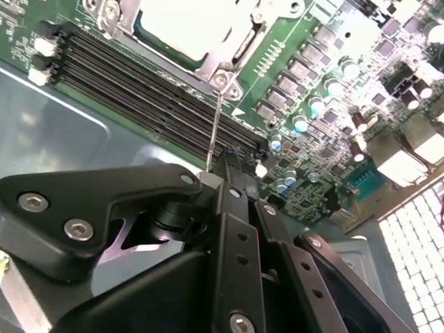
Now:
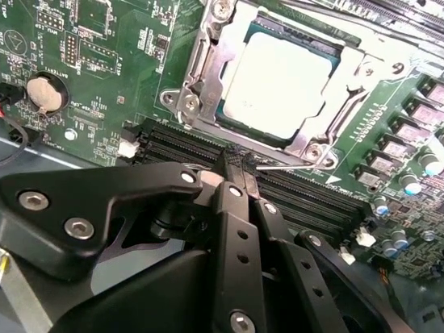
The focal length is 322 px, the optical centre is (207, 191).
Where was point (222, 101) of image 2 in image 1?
[140, 12]
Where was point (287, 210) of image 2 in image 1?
[196, 139]
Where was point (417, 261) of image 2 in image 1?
[304, 203]
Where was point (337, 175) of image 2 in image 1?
[242, 108]
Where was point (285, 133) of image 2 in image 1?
[195, 55]
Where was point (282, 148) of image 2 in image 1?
[193, 71]
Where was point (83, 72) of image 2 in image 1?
out of view
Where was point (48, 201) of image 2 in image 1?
on the gripper
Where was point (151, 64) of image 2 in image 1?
out of view
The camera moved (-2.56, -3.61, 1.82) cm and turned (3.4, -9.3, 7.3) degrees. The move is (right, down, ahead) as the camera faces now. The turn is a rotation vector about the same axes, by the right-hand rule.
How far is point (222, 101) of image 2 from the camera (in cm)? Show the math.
Same point in image 1: (140, 12)
Lens distortion: small
With the camera's turn undone = (140, 12) rotated by (-3.4, 9.3, -7.3) degrees = (175, 46)
Shift in y = 46 - 101 = -55 px
Pixels from centre = 46 - 191 = -145 px
Depth = (focal length · move down - pixels from centre · move ahead) / shift = (322 · (-3.61) - (-145) · 1.82) / (-55) = (-1162.42 - (-263.9)) / (-55) = -898.52 / (-55) = 16.3 cm
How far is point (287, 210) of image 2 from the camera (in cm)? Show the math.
Same point in image 1: (196, 139)
Lens distortion: small
With the camera's turn undone = (196, 139) rotated by (-3.4, 9.3, -7.3) degrees = (243, 157)
Shift in y = 157 - 210 = -53 px
Pixels from centre = 157 - 191 = -34 px
Depth = (focal length · move down - pixels from centre · move ahead) / shift = (322 · (-3.61) - (-34) · 1.82) / (-53) = (-1162.42 - (-61.88)) / (-53) = -1100.54 / (-53) = 20.8 cm
